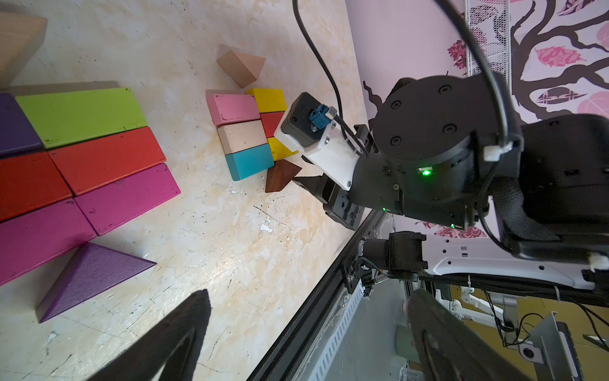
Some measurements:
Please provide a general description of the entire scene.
Colourful blocks of various shapes are arranged on a pale, scuffed tabletop, some of them grouped closely together. A jointed mechanical device reaches over the table towards the smaller group. Patterned pink and white material and additional equipment are visible in the background.
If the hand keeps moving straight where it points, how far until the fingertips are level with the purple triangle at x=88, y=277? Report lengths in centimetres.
Approx. 2.9 cm.
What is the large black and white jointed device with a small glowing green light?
It is a robotic arm.
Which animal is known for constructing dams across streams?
The beaver is known for constructing dams across streams.
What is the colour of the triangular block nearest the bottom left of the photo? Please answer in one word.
Purple
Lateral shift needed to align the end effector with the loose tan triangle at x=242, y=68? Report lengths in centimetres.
7.5 cm left.
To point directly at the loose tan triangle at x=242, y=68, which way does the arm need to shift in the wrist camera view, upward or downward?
Up.
